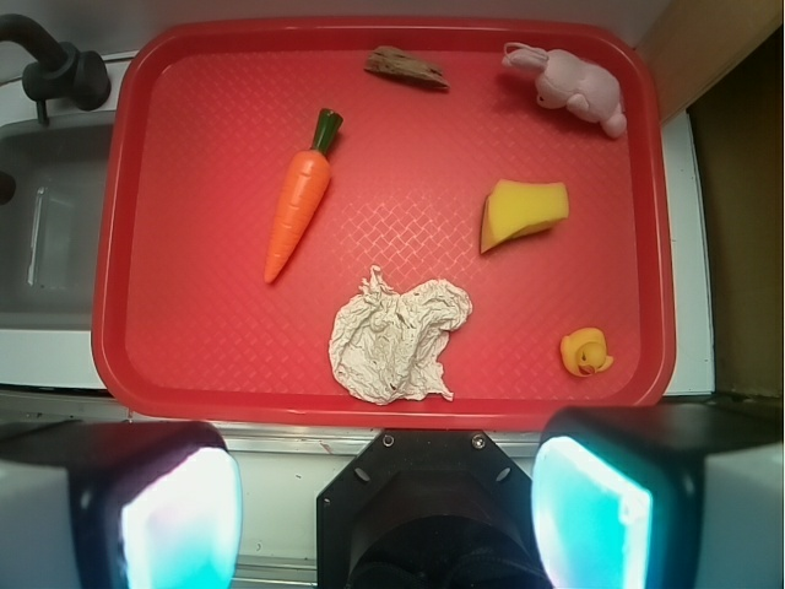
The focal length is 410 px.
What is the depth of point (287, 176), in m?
0.296
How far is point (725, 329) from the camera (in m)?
0.276
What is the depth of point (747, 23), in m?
0.198
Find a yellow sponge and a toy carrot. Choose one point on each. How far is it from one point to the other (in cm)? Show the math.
Yellow sponge: pixel (523, 212), depth ≈ 27.6 cm
Toy carrot: pixel (299, 198), depth ≈ 29.2 cm
Gap across the image ≈ 15.7 cm
Depth gap = 29.2 - 27.6 = 1.6 cm
Total distance = √(gap across the image² + depth gap²) = √(15.7² + 1.6²) = 15.8 cm
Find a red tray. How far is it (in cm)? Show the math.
Location: (123, 356)
Edges: (103, 215), (667, 229)
Size in the image = √((667 - 103)² + (229 - 215)²) = 564 px
Physical size ≈ 41.7 cm
Depth = focal length · physical size / size in the image = 410 · 41.7 / 564 = 30.3 cm
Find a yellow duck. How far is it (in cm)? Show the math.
Location: (585, 354)
Edges: (579, 329), (591, 373)
Size in the image = √((591 - 579)² + (373 - 329)²) = 46 px
Physical size ≈ 3.0 cm
Depth = focal length · physical size / size in the image = 410 · 3.0 / 46 = 26.7 cm
